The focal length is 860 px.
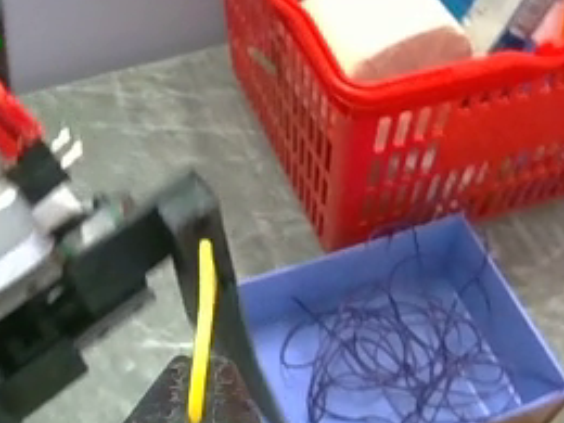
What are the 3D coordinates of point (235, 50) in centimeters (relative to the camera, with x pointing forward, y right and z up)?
(82.4, -4.6, 15.2)

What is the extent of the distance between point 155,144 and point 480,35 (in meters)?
0.321

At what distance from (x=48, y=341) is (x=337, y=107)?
0.265 meters

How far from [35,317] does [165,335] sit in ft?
1.180

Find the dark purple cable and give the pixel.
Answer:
(389, 354)

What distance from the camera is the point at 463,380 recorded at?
2.213 feet

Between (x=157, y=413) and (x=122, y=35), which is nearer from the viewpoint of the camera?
(x=157, y=413)

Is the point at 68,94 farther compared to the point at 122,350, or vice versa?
the point at 68,94

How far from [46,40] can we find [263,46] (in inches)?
10.13

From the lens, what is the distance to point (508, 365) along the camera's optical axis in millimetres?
673

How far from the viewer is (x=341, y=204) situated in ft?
2.139

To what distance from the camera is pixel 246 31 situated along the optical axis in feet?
2.465

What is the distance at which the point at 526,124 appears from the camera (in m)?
0.645

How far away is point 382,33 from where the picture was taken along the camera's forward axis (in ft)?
1.928

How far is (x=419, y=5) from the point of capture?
0.602 m

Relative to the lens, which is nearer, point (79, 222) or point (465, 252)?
point (79, 222)

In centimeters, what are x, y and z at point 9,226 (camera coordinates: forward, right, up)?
(25.0, -8.1, -0.5)

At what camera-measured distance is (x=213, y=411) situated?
111 millimetres
